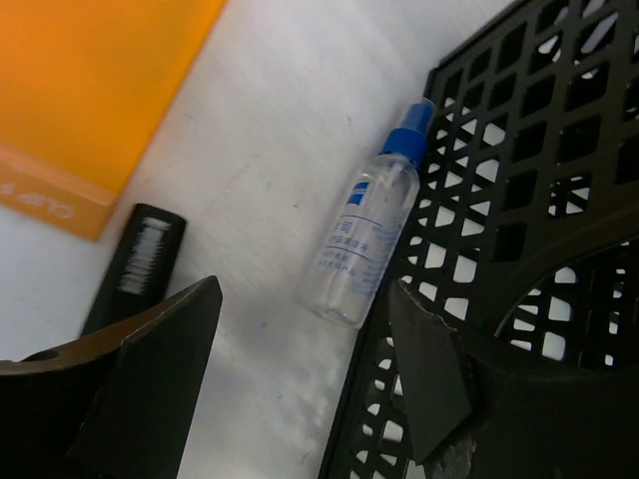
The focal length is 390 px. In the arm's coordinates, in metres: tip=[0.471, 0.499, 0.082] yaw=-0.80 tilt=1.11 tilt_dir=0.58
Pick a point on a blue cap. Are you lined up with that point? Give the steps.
Blue cap: at (406, 140)
Going straight down, the gripper lands at: (272, 295)
Error right in the picture ≈ 0.062 m
Error up in the picture ≈ 0.082 m
Picture right, in the arm's axes = (cos(yaw), sin(yaw)) = (cos(-0.80), sin(-0.80)) = (0.697, -0.717)
Picture up, in the arm's axes = (-sin(yaw), cos(yaw)) = (0.717, 0.697)
Move = error right * picture right + error up * picture up = 0.062 * (0.697, -0.717) + 0.082 * (0.717, 0.697) = (0.102, 0.013) m
Goal = tip + move = (0.471, 0.499) + (0.102, 0.013) = (0.573, 0.512) m
Length of the move = sqrt(0.102^2 + 0.013^2) = 0.103 m
Lined up (within 0.02 m)? 0.103 >= 0.02, so no
